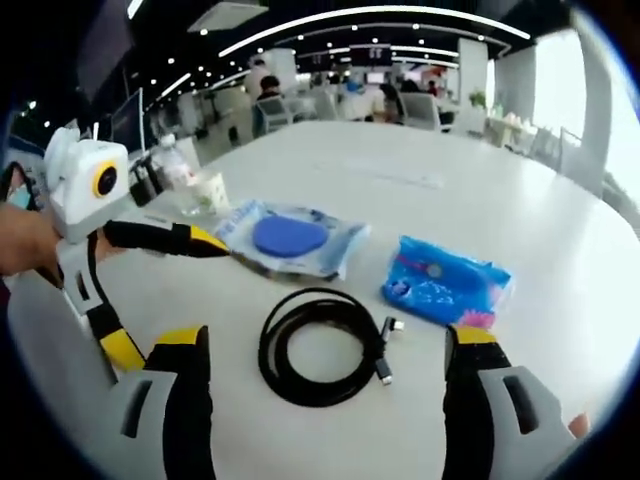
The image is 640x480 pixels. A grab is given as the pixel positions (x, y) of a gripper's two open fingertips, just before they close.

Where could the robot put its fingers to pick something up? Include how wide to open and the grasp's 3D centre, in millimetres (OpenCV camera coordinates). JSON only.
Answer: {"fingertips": [[297, 348], [315, 279]], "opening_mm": 82, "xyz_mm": [-16, 74, 201]}

